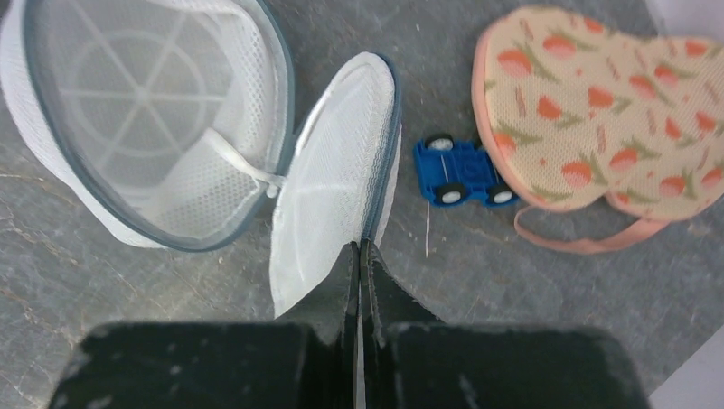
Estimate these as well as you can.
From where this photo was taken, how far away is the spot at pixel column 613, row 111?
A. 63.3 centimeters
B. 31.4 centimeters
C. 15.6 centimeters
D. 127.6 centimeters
B
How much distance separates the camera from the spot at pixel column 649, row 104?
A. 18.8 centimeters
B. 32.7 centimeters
B
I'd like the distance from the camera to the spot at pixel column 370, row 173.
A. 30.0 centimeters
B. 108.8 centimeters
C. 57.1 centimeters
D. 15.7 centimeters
D
